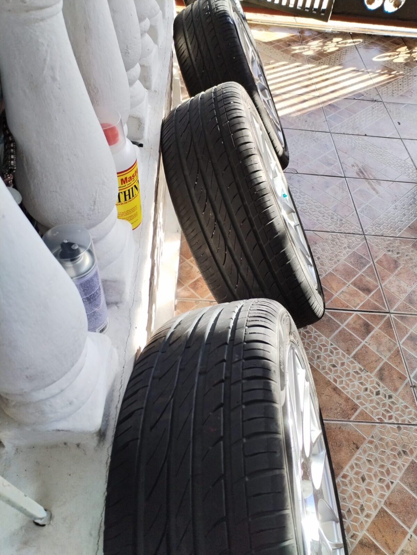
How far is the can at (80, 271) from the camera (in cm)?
60.7
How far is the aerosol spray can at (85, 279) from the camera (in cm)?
60.7
